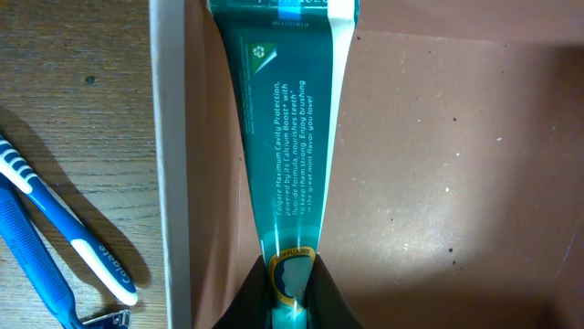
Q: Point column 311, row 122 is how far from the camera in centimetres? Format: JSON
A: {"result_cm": 6.9}
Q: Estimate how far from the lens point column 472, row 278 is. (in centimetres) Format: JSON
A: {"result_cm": 17.3}
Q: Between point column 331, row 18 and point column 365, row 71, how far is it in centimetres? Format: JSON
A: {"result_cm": 7.9}
